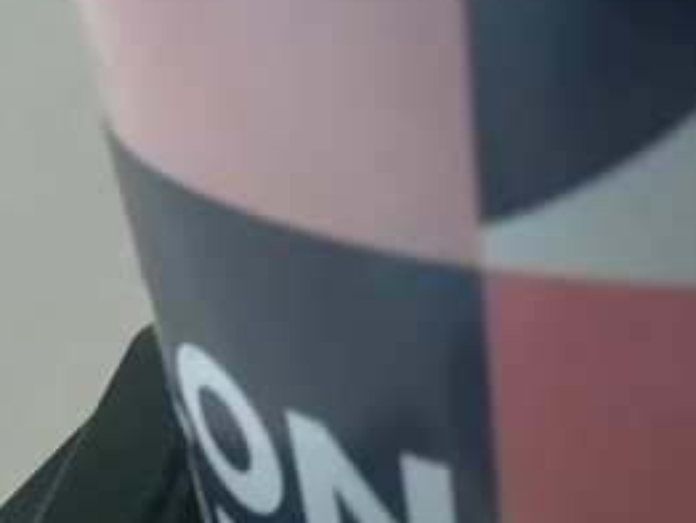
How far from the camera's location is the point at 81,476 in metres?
0.068

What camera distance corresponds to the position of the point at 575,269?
0.046m

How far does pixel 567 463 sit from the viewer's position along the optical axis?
0.051 m

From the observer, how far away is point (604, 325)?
0.047 metres

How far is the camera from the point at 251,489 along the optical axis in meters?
0.059

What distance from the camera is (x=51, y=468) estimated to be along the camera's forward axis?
0.227 ft

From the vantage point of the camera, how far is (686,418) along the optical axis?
0.157 ft
